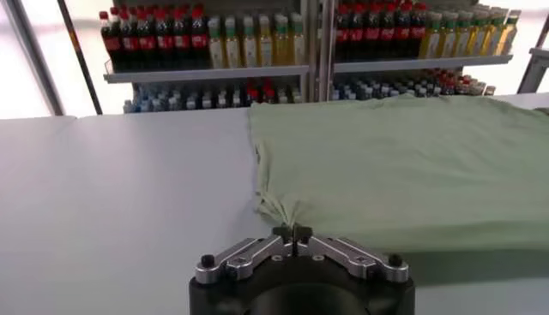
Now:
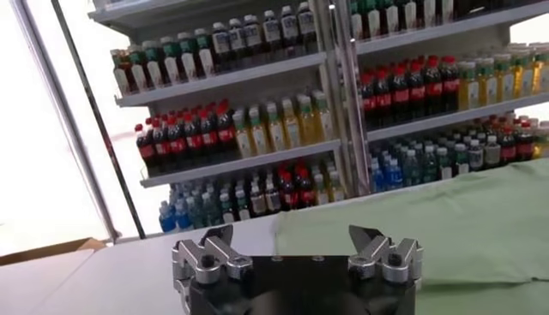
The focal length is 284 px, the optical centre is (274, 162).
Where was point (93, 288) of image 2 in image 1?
[86, 139]
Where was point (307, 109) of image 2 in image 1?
[283, 30]
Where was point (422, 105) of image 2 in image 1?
[388, 47]
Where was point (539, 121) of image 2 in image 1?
[477, 82]
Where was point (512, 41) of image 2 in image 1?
[479, 2]
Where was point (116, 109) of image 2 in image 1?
out of view
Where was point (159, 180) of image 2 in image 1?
[125, 77]
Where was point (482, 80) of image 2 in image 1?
[443, 34]
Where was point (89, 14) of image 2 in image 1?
out of view
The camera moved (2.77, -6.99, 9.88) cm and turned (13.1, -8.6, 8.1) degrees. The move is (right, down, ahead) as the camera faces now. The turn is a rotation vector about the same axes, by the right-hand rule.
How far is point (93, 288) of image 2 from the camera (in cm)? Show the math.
Same point in image 1: (86, 139)
Lens distortion: small
With the camera's turn undone = (86, 139) rotated by (-13.1, 8.6, -8.1) degrees = (143, 226)
Disparity in y = 226 - 288 = -62 px
Pixels from centre = 226 - 162 = 64 px
Depth = (focal length · move down - pixels from centre · move ahead) / disparity = (284 · (-6.99) - 64 · 9.88) / (-62) = (-1985.16 - 632.32) / (-62) = -2617.48 / (-62) = 42.2 cm
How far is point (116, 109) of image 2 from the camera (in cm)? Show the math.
Same point in image 1: out of view, so can't triangulate
Depth ≈ 166.7 cm
